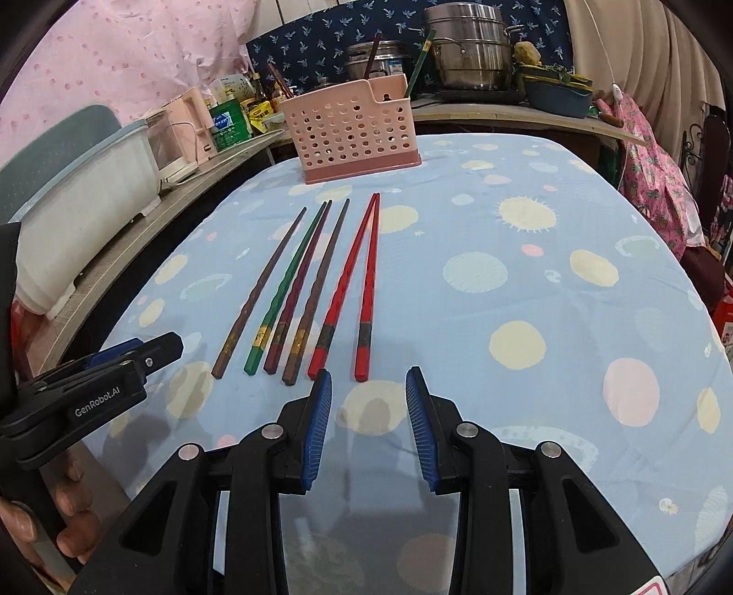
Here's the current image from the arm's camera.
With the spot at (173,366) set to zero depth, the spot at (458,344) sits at -39 mm.
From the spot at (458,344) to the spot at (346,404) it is 74 mm.
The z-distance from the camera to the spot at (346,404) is 152 mm.
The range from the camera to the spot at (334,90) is 304 mm.
